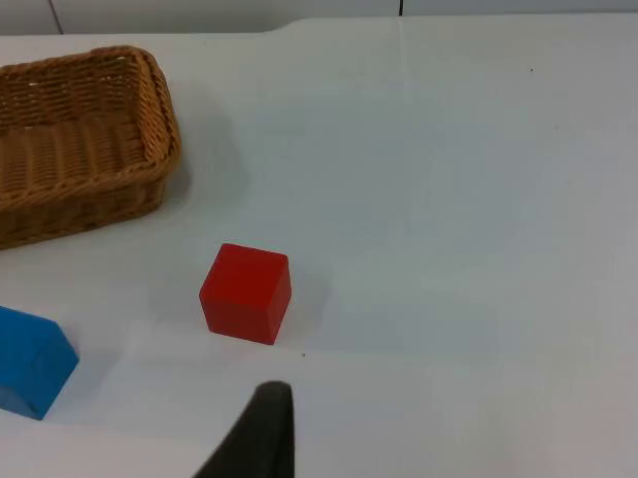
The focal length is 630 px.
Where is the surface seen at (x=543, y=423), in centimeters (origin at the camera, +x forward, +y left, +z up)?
(40.9, -14.6, -12.1)

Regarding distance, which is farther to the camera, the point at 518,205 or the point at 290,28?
the point at 290,28

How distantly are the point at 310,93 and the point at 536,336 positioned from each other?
33.6cm

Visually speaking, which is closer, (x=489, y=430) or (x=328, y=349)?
(x=489, y=430)

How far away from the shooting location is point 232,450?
0.282 feet

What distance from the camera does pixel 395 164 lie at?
57.4cm

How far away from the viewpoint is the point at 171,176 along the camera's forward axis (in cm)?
56.9

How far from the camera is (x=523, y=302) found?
1.549 feet

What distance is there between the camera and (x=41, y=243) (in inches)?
20.38

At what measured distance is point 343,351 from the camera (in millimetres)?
446

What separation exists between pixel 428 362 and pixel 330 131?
262mm

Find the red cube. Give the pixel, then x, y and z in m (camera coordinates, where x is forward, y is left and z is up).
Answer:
[246,292], at (0.422, 0.049, -0.036)

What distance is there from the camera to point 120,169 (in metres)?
0.550

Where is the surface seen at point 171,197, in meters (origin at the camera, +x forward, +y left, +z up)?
(0.551, 0.129, 0.036)

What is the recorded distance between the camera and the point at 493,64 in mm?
674

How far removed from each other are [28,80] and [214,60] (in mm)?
194

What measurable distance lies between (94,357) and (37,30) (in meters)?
0.484

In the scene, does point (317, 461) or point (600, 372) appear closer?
point (317, 461)
